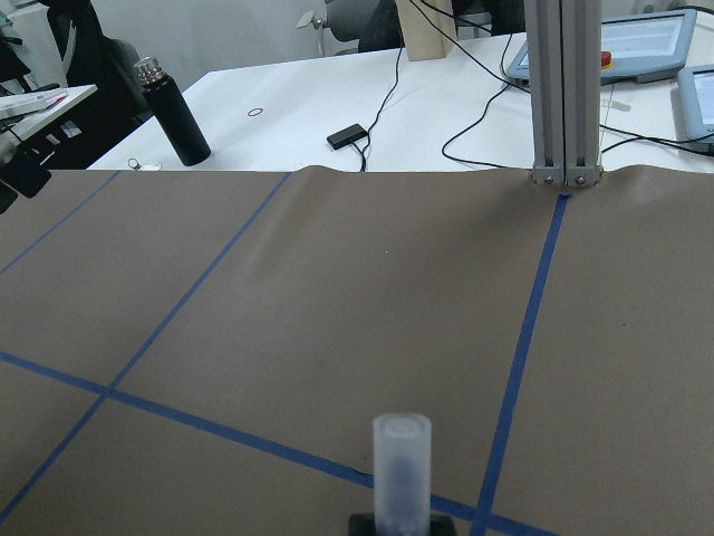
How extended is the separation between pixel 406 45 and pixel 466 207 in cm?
75.9

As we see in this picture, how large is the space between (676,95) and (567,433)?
693mm

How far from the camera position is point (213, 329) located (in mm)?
571

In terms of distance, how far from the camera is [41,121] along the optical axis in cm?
178.6

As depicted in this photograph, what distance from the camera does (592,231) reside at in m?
0.51

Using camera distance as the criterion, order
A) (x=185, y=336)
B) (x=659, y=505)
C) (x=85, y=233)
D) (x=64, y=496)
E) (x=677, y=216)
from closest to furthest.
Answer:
(x=659, y=505) < (x=64, y=496) < (x=677, y=216) < (x=185, y=336) < (x=85, y=233)

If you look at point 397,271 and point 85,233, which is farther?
point 85,233

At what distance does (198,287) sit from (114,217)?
1.007 ft

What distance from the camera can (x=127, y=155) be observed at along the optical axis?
1.28 m

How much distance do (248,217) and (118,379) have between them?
0.28 m

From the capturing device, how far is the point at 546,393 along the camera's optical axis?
403 mm

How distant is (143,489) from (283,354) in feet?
0.55

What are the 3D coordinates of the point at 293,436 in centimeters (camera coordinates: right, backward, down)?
(-5.4, -44.1, 14.5)

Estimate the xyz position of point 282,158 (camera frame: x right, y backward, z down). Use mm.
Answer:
(-153, -1059, -222)

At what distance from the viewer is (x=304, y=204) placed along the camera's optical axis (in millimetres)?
702

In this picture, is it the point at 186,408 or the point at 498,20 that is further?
the point at 498,20

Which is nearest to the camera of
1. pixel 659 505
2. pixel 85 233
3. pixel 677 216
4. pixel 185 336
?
pixel 659 505

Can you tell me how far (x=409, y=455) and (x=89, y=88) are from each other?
7.164 ft

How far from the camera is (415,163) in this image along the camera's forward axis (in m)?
0.90

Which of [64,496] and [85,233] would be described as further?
[85,233]

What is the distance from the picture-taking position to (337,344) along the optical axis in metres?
0.50

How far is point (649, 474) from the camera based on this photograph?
0.34 meters

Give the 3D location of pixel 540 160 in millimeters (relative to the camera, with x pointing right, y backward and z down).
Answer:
(200, -562, -116)
